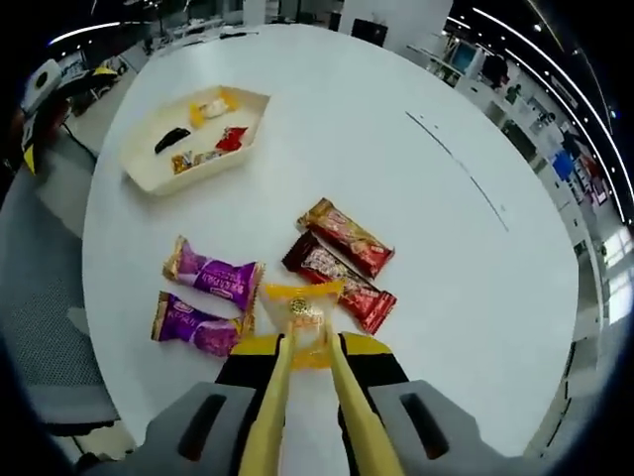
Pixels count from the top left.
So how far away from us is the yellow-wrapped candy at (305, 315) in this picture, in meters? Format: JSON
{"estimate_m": 0.131}

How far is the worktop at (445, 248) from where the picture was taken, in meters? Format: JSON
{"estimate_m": 0.201}

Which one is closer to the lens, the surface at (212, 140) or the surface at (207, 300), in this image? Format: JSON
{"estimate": "surface at (207, 300)"}

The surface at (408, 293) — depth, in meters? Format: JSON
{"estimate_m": 0.174}

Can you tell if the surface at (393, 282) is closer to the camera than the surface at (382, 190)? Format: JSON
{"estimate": true}

